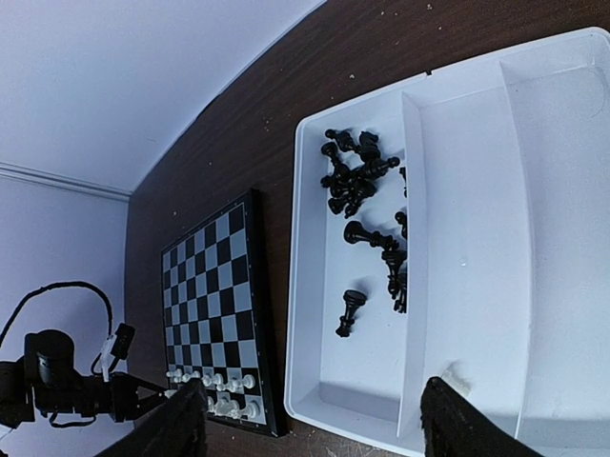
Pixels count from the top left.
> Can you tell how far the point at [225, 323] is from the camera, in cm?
37.0 centimetres.
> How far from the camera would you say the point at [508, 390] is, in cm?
16.7 centimetres.
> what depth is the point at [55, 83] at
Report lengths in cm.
43.3 centimetres.
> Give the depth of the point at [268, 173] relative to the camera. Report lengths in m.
0.384 metres.
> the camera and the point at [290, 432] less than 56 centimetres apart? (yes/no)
Yes.
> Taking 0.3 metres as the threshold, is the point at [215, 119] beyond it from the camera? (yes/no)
Yes.
